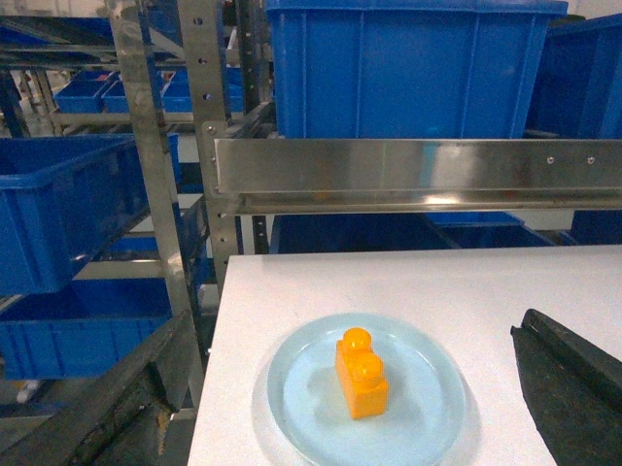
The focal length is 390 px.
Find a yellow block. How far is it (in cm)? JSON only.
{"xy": [362, 374], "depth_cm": 32.7}
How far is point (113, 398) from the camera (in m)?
0.07
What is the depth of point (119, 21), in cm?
48.2
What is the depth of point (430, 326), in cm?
45.9
